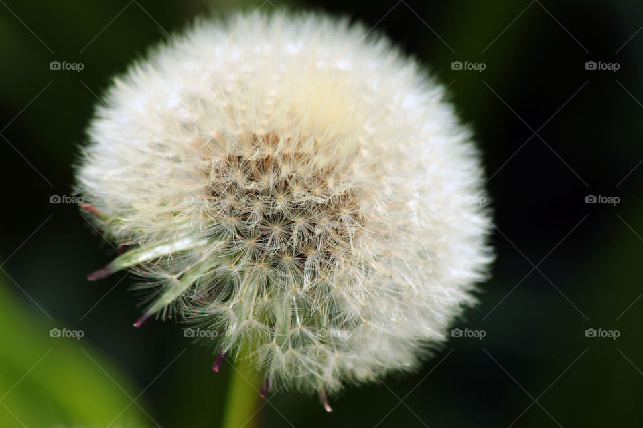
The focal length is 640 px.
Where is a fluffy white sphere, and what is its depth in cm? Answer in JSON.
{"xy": [291, 193], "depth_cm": 6.5}
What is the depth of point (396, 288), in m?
0.069
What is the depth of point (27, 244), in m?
0.088
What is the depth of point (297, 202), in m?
0.065
